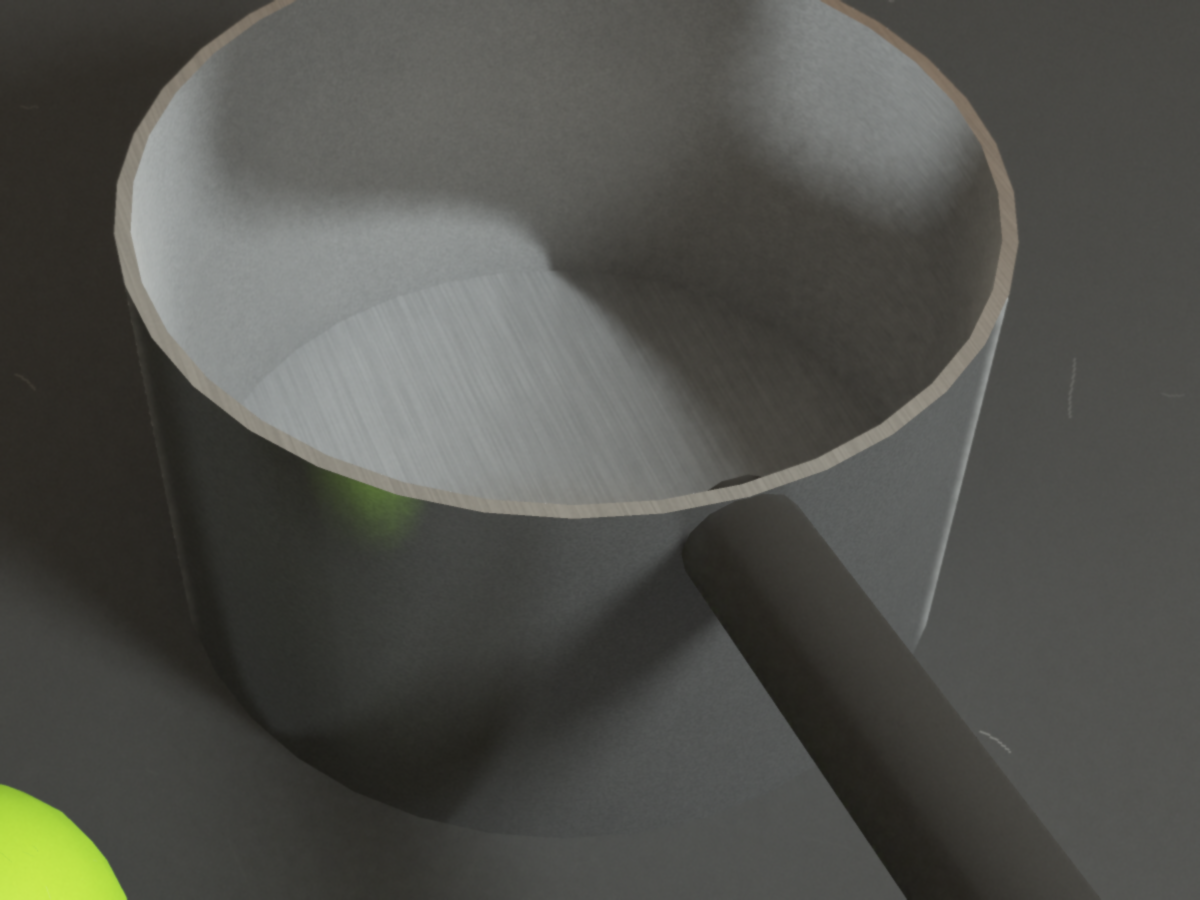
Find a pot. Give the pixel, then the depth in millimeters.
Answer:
[582, 352], 531 millimeters

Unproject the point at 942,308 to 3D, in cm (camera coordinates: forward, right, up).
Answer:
(47.5, 7.2, 3.0)

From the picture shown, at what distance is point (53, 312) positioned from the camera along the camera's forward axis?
1.776ft

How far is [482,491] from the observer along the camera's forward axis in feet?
1.64

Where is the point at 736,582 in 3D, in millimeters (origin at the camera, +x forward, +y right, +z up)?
(366, 22, -21)

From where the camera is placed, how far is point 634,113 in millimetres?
517

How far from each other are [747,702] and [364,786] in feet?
0.26

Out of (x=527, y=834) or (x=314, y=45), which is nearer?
(x=527, y=834)

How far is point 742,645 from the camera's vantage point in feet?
1.19

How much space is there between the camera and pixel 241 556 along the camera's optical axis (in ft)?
1.37

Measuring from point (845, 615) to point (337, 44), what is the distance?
0.651 feet

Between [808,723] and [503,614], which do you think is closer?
[808,723]

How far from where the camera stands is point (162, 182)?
1.472ft

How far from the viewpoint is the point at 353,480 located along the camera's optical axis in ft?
1.24

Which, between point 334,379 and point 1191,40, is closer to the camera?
point 334,379

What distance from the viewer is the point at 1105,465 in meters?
0.52

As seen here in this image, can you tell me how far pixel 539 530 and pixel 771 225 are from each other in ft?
0.55

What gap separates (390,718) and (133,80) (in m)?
0.25
